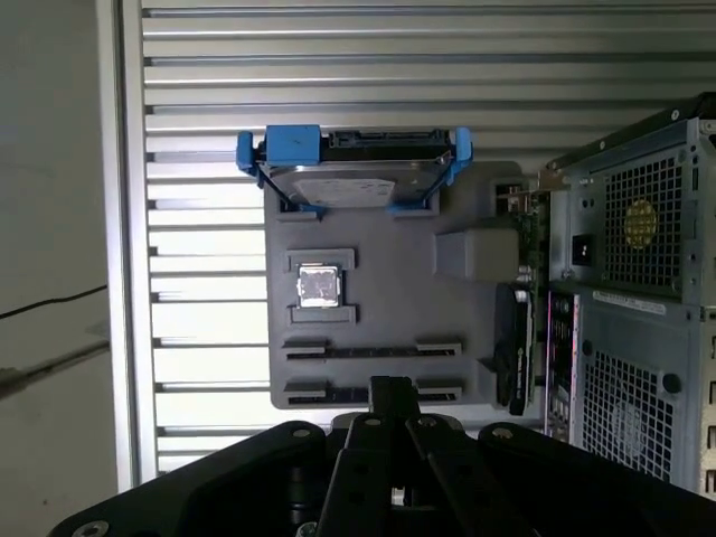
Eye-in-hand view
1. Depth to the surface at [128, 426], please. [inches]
Roughly 14.9 inches.
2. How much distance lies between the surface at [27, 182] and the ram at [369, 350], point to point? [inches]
Roughly 50.1 inches.
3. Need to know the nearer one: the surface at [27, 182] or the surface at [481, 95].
The surface at [481, 95].
